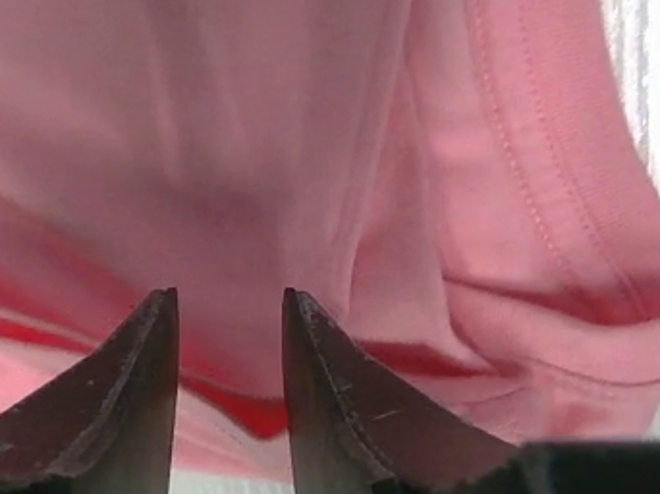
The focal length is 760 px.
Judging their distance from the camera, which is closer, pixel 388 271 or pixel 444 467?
pixel 444 467

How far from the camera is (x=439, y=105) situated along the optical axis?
15.2cm

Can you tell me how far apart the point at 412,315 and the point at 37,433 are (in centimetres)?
10.1

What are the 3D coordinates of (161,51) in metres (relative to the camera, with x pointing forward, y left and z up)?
(0.152, 0.035, 0.041)

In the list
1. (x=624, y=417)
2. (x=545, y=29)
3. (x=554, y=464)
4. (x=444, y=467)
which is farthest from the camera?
(x=624, y=417)

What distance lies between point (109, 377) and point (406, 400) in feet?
0.12

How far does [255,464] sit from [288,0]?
0.397 feet

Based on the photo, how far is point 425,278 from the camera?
0.16 m

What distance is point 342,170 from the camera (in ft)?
0.51

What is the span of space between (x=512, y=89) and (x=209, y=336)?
0.287 feet

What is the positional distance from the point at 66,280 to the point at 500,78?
0.11m

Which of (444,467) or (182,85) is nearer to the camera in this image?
(444,467)

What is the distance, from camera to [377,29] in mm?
143

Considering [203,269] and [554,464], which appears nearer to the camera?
[554,464]

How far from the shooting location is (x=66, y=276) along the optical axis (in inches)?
7.06

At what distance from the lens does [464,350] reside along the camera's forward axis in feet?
0.55

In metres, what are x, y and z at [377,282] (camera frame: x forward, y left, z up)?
(0.164, -0.010, -0.008)

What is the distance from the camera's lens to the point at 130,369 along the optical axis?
0.319 feet

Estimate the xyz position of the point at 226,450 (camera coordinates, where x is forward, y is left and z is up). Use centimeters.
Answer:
(19.9, 2.8, -5.4)

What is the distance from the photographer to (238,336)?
0.579 ft

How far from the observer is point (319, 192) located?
0.520 ft

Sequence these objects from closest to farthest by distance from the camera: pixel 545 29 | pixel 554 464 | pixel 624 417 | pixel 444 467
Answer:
pixel 554 464
pixel 444 467
pixel 545 29
pixel 624 417
